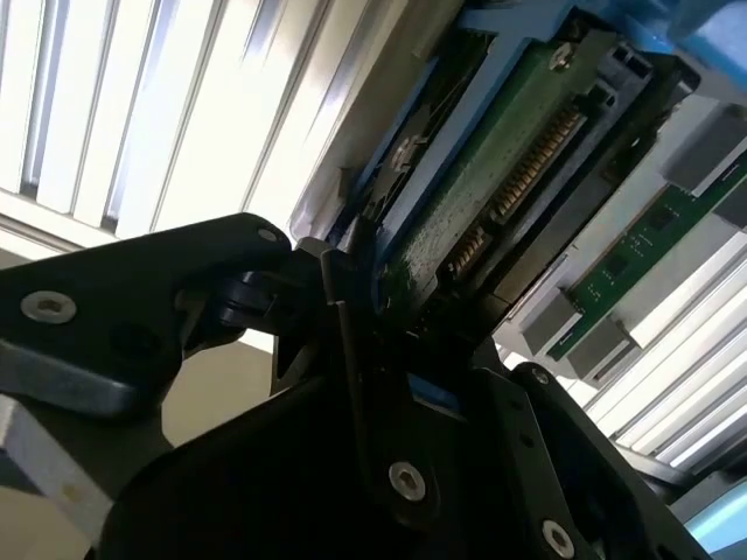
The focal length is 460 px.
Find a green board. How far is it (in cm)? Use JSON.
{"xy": [675, 212], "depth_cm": 21.9}
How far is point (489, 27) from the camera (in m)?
0.122
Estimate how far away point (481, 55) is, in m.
0.126
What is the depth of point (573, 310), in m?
0.241
